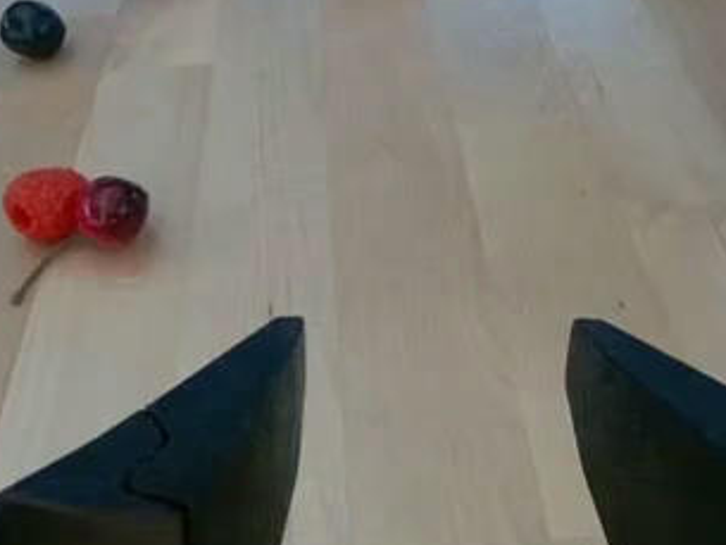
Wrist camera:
In terms of width, is the red cherry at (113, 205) smaller than 38 mm?
Options: Yes | No
=> Yes
If the dark berry at (34, 29) had to go to where the red cherry at (113, 205) is, what would the move be in the camera's left/right, up/down and forward/back directions?
Options: left: 58 mm, then down: 74 mm, then back: 75 mm | left: 58 mm, then up: 74 mm, then back: 75 mm | right: 58 mm, then down: 74 mm, then back: 75 mm | right: 58 mm, then up: 74 mm, then back: 75 mm
=> right: 58 mm, then down: 74 mm, then back: 75 mm
